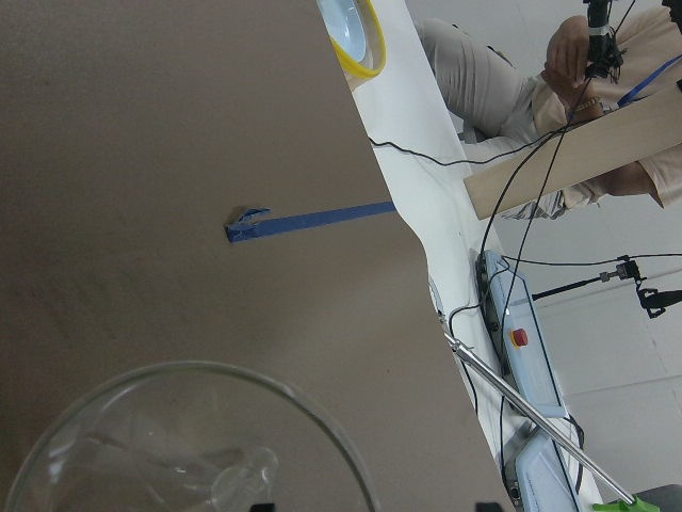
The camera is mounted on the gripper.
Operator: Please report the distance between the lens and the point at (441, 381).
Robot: 41.0 centimetres
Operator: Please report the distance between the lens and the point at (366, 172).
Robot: 42.7 centimetres
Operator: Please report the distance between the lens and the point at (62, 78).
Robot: 21.6 centimetres
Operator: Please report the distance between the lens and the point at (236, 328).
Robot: 24.9 centimetres
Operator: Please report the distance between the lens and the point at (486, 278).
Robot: 86.2 centimetres
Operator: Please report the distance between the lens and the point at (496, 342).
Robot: 82.3 centimetres
